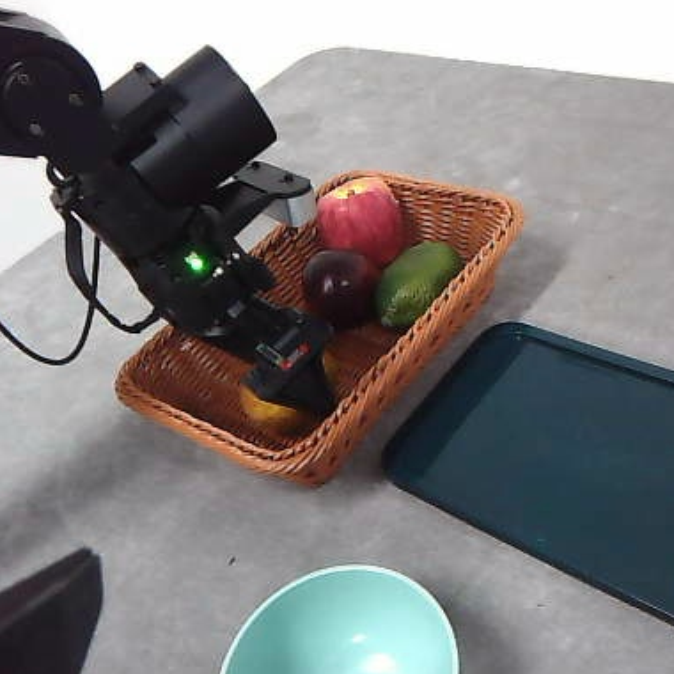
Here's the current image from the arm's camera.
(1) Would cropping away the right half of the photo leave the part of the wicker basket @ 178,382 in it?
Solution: Yes.
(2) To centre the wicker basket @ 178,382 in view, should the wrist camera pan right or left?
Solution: Left.
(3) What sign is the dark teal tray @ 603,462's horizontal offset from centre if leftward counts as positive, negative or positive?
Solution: Negative.
